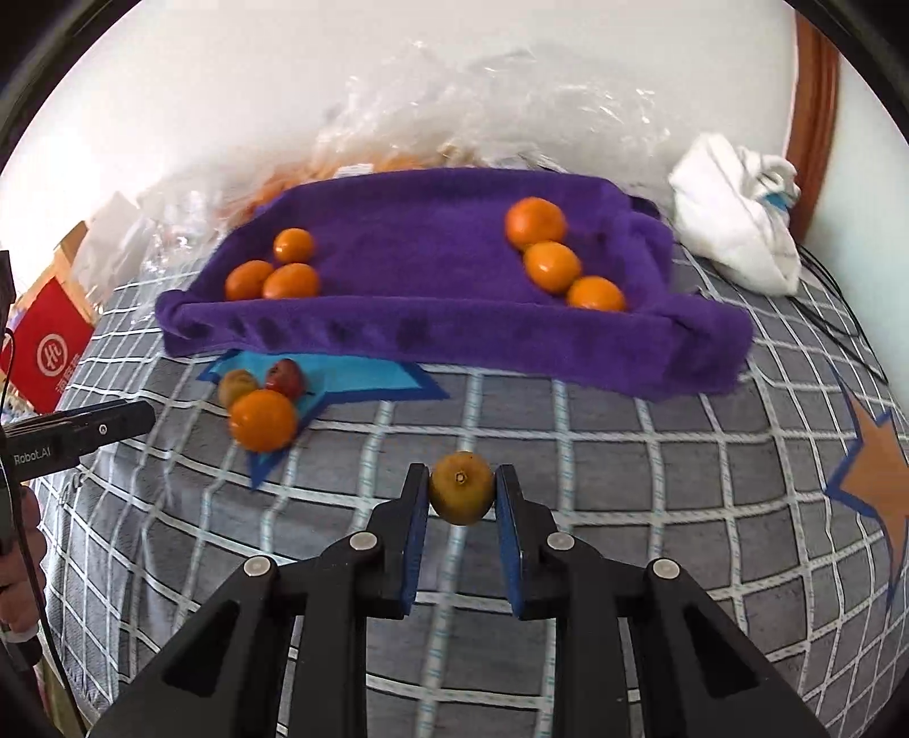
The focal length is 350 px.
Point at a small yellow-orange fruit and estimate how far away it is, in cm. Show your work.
Position in the image: (462, 489)
Endpoints: (429, 488), (493, 488)
Span in the image = 493 − 429 = 64 px
Actual span ≈ 2.0 cm
Depth = focal length × actual span ÷ span in the image = 350 × 2.0 ÷ 64 = 10.9 cm
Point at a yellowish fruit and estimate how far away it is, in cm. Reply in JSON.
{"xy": [237, 386], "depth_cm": 16.1}
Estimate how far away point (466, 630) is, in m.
0.105
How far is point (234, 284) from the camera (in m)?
0.208
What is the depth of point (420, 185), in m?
0.294
